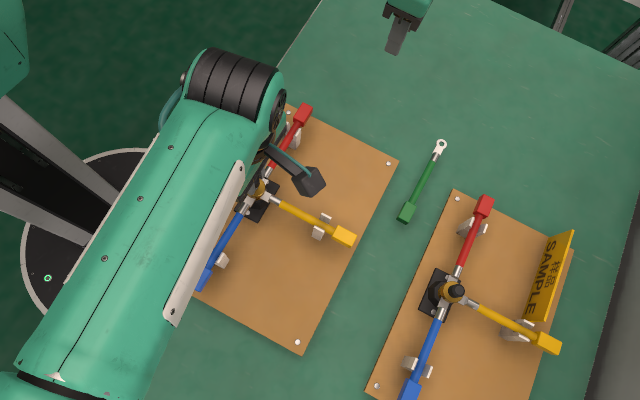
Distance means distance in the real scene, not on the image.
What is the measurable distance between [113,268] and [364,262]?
44.2cm

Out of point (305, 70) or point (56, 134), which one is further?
point (56, 134)

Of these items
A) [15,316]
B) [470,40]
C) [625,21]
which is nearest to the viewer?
[470,40]

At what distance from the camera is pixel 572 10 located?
77.45 inches

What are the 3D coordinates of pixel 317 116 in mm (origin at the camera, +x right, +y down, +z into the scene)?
(-4, -146, 714)

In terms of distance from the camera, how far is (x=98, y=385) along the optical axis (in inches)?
8.89

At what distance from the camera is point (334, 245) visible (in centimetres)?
63.9

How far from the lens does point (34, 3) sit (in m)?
1.721

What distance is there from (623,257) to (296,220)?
0.563m

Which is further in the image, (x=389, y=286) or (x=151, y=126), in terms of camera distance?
(x=151, y=126)

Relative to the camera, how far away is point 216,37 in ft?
5.733

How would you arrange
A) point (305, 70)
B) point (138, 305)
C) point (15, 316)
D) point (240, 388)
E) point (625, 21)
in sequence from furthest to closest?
1. point (625, 21)
2. point (15, 316)
3. point (305, 70)
4. point (240, 388)
5. point (138, 305)

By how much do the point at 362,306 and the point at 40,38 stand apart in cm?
180.1

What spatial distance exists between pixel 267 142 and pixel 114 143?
1383 millimetres

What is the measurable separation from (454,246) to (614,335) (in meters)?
0.276

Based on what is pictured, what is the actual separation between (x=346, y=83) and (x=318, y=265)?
33.5 centimetres

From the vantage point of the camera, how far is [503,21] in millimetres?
815

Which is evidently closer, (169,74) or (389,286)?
(389,286)

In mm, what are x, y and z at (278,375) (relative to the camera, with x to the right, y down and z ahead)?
(-59, 250, 582)

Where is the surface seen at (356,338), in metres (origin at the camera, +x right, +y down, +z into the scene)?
(0.054, 0.205, 0.607)

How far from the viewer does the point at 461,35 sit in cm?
79.6

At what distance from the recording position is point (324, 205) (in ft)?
2.156

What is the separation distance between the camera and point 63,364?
0.731 feet
